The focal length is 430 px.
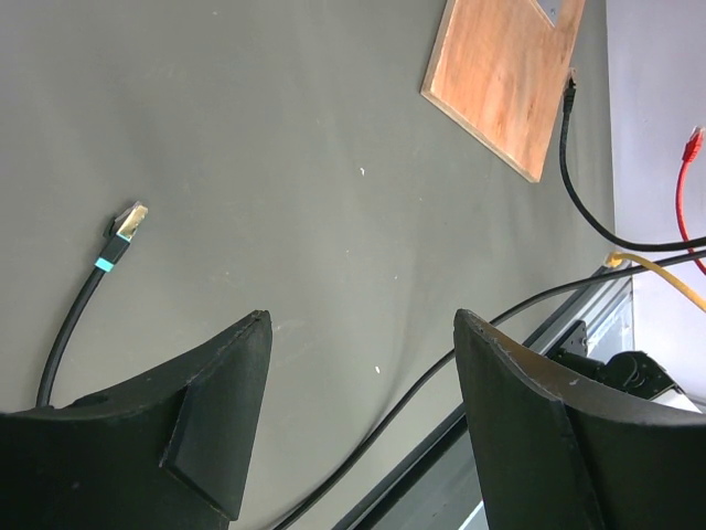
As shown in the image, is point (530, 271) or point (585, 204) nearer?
point (530, 271)

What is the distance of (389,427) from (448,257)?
0.609ft

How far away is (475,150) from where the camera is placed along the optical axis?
465 mm

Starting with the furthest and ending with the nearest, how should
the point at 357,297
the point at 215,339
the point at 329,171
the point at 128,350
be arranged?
the point at 357,297 > the point at 329,171 > the point at 128,350 > the point at 215,339

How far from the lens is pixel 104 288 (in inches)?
10.06

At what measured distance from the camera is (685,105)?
2.010 ft

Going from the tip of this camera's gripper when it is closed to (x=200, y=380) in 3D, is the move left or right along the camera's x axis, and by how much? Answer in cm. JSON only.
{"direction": "left", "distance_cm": 3.3}

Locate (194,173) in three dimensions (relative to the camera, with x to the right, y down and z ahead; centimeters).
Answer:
(-10.7, -6.0, 28.0)

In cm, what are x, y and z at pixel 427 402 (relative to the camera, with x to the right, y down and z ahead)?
(7.5, 14.9, 47.0)

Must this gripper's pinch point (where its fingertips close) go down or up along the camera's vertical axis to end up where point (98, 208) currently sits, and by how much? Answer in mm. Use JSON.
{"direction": "up", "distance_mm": 53}

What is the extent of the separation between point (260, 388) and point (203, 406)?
1.92 inches

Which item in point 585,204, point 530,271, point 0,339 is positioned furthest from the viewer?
point 585,204

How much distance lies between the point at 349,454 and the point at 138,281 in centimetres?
25.2

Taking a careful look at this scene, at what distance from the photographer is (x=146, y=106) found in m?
0.257

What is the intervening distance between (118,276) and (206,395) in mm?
206

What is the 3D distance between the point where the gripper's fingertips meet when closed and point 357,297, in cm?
23.6

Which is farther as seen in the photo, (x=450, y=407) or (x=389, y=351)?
(x=450, y=407)

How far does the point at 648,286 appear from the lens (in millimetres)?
803

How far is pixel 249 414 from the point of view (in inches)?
4.80

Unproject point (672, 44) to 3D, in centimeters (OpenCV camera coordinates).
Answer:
(43.7, -30.8, 59.5)

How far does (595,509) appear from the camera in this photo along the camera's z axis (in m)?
0.063

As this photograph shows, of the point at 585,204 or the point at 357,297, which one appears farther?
the point at 585,204

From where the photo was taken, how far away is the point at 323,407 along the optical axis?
1.237 feet

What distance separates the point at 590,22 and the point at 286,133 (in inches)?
20.47

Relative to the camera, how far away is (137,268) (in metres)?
0.266

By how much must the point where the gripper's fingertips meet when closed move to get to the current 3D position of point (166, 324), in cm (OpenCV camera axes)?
(-12.7, 1.9, 13.2)

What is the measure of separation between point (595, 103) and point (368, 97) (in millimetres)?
444
